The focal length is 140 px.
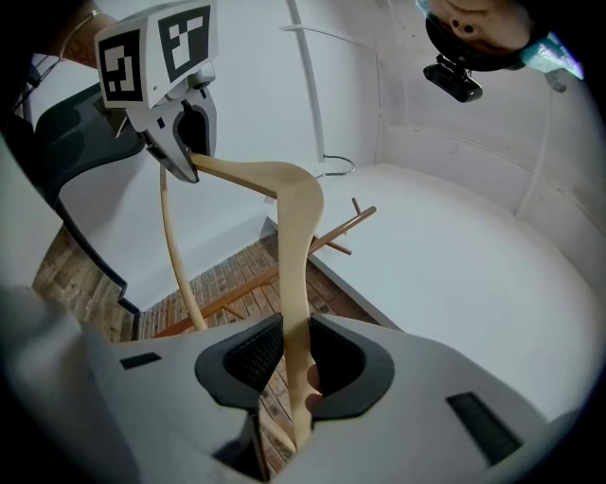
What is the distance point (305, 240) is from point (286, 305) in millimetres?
54

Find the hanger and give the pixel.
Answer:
(298, 235)

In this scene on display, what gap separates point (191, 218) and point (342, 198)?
1078mm

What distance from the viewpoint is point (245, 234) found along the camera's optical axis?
1018 millimetres

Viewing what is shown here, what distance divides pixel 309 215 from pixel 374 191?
1.147 metres

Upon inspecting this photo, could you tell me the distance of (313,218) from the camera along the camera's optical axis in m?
0.122

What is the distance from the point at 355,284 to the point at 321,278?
239 mm

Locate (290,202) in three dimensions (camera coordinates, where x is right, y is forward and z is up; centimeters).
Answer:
(-1.2, 12.5, 3.5)

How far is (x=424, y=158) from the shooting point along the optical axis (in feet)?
3.734

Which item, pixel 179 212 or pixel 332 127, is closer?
pixel 179 212

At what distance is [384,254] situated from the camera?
594mm

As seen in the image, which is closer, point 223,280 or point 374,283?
point 374,283

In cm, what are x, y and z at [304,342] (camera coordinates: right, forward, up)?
(0.1, 9.6, -7.7)

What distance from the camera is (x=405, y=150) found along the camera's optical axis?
125.1 centimetres

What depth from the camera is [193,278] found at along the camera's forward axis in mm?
885

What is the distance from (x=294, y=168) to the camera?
134mm

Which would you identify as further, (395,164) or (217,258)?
(395,164)

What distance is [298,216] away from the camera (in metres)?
0.122
